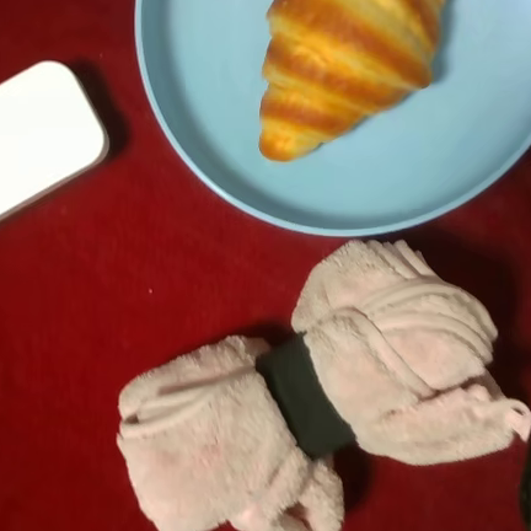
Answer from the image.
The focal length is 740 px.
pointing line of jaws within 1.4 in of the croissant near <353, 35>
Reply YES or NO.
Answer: NO
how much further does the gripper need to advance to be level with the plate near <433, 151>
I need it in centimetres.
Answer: 27.5 cm
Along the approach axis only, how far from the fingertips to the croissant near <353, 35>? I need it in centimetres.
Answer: 24.7 cm
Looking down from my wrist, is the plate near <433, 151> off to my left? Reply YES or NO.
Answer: NO
